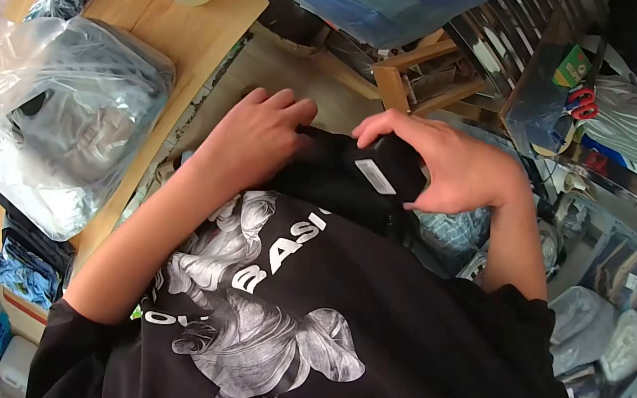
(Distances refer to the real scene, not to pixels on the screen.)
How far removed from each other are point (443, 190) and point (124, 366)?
333mm

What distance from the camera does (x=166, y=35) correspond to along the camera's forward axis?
0.496 meters

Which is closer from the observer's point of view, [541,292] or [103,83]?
[541,292]

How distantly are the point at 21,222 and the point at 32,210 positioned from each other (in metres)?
0.269

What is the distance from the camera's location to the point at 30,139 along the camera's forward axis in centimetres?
32.9

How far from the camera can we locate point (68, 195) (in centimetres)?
39.4

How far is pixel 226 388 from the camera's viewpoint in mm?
162

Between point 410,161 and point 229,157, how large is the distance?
19.0 cm

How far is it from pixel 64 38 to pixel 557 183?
122.8cm

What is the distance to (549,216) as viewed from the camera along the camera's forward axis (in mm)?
1084

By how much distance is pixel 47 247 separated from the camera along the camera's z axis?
0.536 meters

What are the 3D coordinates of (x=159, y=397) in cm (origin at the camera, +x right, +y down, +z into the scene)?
(-10.7, 14.1, 15.9)

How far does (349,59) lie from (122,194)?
765mm

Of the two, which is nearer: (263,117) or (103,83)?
(263,117)

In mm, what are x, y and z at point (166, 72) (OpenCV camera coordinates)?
(-259, -224, 452)

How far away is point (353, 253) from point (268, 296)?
0.233ft

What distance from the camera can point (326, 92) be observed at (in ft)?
4.613

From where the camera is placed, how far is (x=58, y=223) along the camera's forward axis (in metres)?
0.423

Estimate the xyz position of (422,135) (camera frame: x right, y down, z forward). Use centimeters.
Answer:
(9.7, -5.8, 26.6)

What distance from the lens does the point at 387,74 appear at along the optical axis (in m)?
0.611
